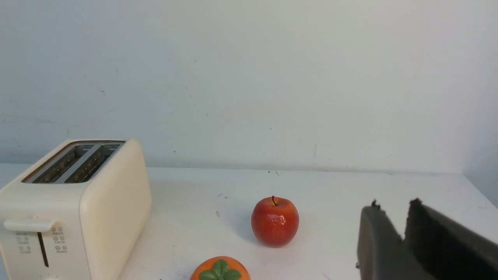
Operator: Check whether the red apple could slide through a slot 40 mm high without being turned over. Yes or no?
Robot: no
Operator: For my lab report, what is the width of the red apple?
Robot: Maybe 77 mm.
